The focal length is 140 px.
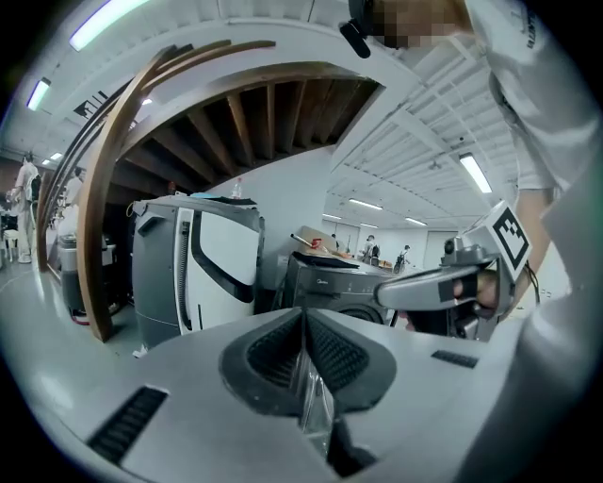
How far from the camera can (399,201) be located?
370.4cm

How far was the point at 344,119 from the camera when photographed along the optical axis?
143.6 cm

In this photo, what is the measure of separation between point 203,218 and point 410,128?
212.0cm

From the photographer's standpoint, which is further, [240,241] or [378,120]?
[378,120]

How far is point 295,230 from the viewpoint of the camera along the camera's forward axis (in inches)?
78.99

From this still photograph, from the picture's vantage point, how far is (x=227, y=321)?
0.585 meters

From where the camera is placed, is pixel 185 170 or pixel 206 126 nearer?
pixel 206 126

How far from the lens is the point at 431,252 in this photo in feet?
14.912

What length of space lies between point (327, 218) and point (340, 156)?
3.436 metres

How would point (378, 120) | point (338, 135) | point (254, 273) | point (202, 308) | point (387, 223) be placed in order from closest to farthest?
point (202, 308), point (254, 273), point (378, 120), point (338, 135), point (387, 223)

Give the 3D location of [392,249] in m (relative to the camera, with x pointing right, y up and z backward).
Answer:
(3.911, -0.402, -5.653)

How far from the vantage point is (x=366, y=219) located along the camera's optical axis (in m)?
5.518

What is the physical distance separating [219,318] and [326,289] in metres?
0.526

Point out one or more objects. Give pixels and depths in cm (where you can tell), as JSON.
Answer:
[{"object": "wooden staircase", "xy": [123, 190]}, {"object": "machine", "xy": [330, 284], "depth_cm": 59.4}]

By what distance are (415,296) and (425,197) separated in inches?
179.22

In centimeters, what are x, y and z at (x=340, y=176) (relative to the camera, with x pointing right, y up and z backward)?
(88.6, 151.8, -316.8)

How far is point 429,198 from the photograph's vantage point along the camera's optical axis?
3036mm

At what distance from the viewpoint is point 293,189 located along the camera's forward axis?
6.342ft
